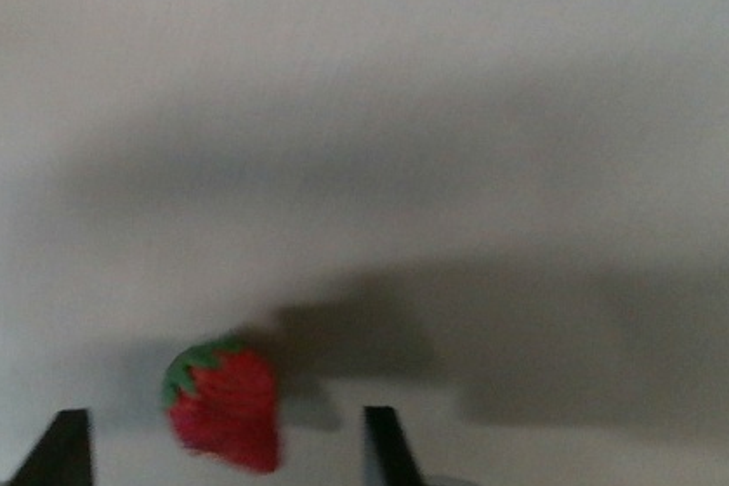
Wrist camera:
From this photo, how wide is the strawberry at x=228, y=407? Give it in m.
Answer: ~0.030 m
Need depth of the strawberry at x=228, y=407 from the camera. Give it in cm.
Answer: ~17.9 cm
